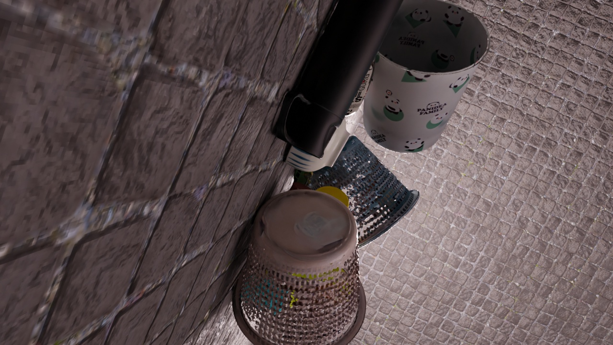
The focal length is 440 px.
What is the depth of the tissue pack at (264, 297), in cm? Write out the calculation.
Opposite edges: (243, 284), (286, 303)
Actual size ≈ 8.9 cm
Apparent size = √((286 − 243)² + (303 − 284)²) = 47 px
Distance = focal length × actual size ÷ apparent size = 440 × 8.9 ÷ 47 = 83.3 cm
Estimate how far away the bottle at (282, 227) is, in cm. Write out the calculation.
Opposite edges: (286, 191), (286, 275)
Actual size ≈ 16.3 cm
Apparent size = 275 − 191 = 84 px
Distance = focal length × actual size ÷ apparent size = 440 × 16.3 ÷ 84 = 85.4 cm
